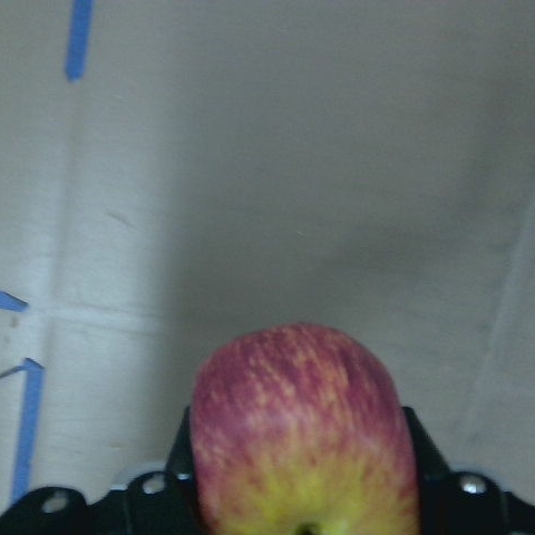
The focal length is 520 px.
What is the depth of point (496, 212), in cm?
26.5
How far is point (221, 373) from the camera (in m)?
0.13
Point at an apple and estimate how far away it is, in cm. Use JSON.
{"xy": [302, 446], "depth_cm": 11.1}
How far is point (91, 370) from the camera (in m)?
0.29
